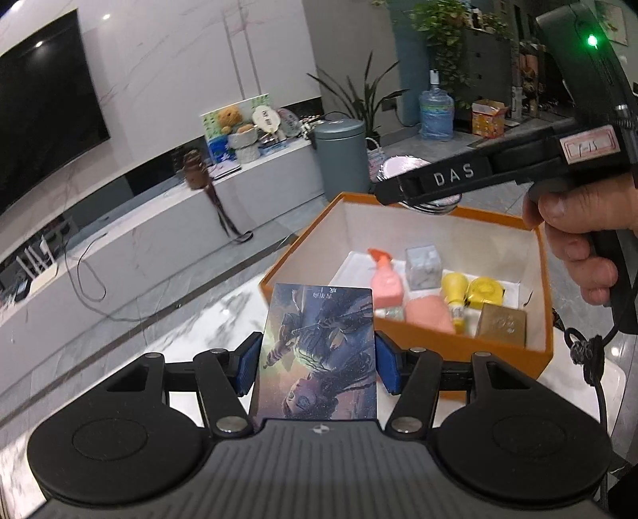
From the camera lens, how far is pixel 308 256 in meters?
0.398

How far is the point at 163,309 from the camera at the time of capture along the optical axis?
3.651ft

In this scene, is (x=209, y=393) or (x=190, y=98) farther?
(x=190, y=98)

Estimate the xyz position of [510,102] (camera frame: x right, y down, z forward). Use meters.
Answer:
(2.069, -1.777, 2.366)

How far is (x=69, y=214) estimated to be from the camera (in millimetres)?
1055

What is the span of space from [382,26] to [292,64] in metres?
0.833

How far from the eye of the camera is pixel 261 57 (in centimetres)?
127.7

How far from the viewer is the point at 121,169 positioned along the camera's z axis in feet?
3.734

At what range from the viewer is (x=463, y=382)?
8.8cm

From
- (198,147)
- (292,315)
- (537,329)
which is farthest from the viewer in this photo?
(198,147)

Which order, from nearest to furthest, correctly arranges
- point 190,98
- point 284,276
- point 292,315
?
point 292,315 < point 284,276 < point 190,98

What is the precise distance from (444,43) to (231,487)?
267.7 centimetres

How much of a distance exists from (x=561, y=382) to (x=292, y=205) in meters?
1.430

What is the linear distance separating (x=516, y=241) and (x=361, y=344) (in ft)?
1.109

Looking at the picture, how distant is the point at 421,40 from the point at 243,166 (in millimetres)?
1862

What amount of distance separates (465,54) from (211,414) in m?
2.715

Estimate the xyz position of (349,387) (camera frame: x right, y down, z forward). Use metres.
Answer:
(0.012, 0.048, 0.112)

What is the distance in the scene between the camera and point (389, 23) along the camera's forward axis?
1.570m

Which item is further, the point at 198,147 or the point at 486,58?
the point at 486,58

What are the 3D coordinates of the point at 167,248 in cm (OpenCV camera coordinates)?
(-68.3, -8.5, 121.0)

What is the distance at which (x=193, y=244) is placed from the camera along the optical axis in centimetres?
128.5

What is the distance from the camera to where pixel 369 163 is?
1.554 metres

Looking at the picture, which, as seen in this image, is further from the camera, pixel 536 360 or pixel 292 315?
pixel 536 360
